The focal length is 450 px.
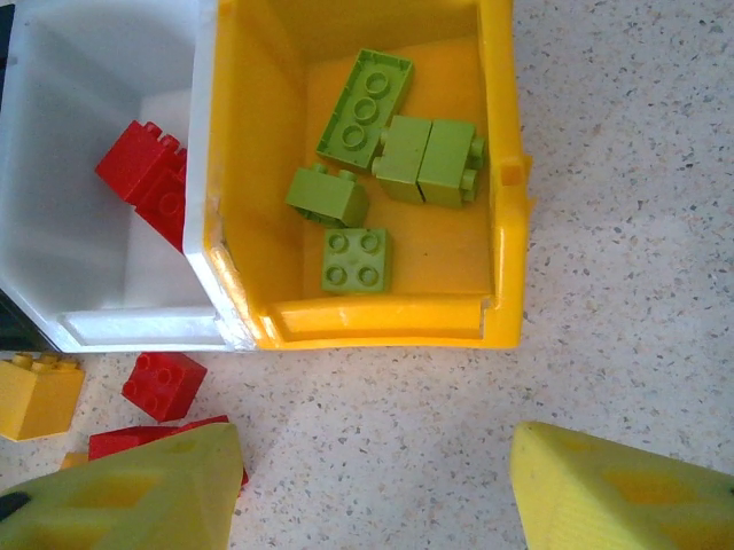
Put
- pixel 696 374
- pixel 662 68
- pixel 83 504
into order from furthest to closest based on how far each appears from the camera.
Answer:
pixel 662 68 > pixel 696 374 > pixel 83 504

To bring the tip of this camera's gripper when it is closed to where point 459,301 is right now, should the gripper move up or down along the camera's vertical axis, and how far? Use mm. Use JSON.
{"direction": "up", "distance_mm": 26}

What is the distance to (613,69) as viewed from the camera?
0.732ft

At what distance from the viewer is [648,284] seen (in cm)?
20.4

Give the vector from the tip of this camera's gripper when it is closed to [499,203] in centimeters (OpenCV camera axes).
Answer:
(4.3, -6.0, 5.8)

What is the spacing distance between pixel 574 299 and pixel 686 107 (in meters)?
0.106

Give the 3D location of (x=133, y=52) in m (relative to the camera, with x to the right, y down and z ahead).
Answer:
(-0.128, -0.124, 0.241)

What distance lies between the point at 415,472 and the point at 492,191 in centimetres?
13.9

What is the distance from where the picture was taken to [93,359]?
0.910 feet

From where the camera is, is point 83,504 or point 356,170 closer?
point 83,504

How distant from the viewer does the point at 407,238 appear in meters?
0.233

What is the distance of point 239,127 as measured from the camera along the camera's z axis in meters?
0.188

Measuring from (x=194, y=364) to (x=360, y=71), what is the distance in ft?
0.614

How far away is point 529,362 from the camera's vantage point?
0.212 metres

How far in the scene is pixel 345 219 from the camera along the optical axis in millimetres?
214

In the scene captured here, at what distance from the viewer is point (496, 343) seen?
18.6cm

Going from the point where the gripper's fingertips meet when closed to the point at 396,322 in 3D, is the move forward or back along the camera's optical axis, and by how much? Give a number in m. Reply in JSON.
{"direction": "forward", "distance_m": 0.098}

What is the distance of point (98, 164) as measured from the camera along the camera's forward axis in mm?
261

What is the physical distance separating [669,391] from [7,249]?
309 mm

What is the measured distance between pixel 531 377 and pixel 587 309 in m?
0.041

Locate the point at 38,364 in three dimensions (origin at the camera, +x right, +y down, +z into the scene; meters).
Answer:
(-0.190, 0.049, 0.255)

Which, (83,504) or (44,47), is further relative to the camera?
(44,47)

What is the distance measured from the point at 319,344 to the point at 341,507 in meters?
0.088

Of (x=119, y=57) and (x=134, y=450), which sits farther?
(x=119, y=57)

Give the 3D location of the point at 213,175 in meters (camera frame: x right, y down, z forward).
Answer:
(-0.062, -0.042, 0.179)

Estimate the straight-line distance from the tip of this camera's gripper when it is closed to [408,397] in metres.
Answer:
0.134

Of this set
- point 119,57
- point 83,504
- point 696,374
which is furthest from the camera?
point 119,57
